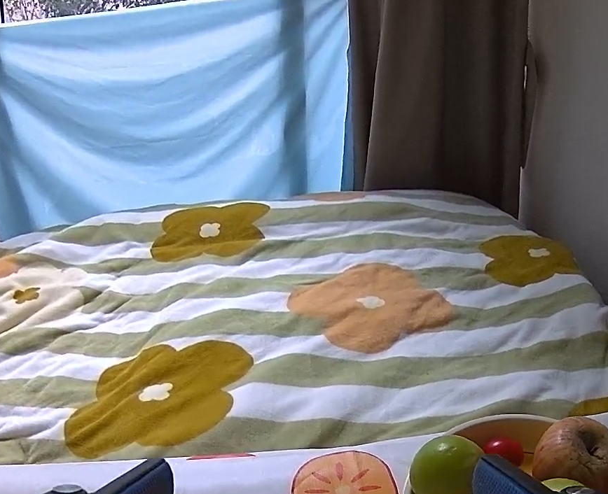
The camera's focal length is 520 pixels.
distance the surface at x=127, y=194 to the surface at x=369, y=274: 0.90 m.
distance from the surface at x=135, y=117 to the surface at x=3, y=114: 0.43 m.
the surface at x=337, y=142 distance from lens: 1.63 m.
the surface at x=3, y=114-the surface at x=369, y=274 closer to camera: The surface at x=369, y=274.
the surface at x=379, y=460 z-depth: 0.39 m.
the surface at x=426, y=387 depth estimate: 0.73 m.
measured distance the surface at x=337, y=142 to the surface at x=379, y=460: 1.34 m.
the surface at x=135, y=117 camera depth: 1.49 m.
